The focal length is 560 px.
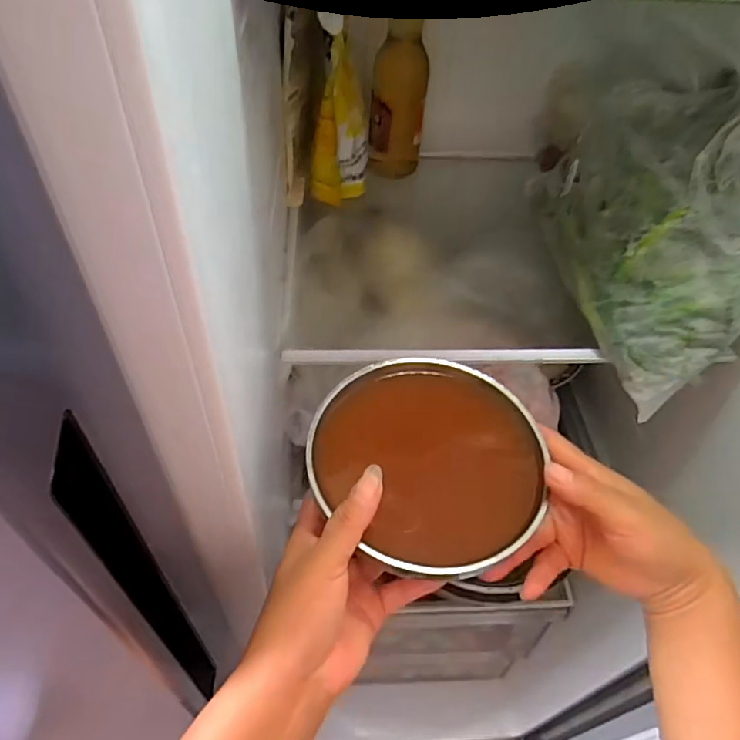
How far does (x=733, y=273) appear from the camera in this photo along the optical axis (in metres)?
0.41

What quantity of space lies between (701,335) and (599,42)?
38.6cm

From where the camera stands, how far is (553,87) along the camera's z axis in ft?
2.20

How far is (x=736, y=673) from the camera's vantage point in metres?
0.32

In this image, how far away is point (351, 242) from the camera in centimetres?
67.1

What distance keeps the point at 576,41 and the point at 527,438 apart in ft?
1.67

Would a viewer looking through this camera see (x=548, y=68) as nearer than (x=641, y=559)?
No

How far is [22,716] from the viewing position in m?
1.11

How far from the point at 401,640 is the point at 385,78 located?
86.6 cm

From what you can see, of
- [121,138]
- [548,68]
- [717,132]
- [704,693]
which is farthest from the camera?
[548,68]

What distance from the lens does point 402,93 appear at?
59.6 centimetres

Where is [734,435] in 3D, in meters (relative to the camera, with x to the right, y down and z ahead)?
(0.333, 0.060, 0.510)

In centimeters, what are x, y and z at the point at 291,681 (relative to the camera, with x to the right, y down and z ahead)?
(-4.1, 16.2, 29.0)

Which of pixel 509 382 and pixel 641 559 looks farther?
pixel 509 382

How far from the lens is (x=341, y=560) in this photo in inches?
12.03

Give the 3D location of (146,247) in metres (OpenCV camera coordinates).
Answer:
(-0.076, -0.042, 0.189)

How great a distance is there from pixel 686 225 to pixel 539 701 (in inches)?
39.46

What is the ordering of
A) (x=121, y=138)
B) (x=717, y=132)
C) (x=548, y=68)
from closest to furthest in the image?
(x=121, y=138) → (x=717, y=132) → (x=548, y=68)

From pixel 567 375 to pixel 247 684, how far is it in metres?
0.59

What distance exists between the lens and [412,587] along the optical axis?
0.36m

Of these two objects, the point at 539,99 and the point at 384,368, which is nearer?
the point at 384,368

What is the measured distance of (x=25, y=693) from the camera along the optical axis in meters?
1.12

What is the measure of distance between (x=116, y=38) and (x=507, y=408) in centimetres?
31.6
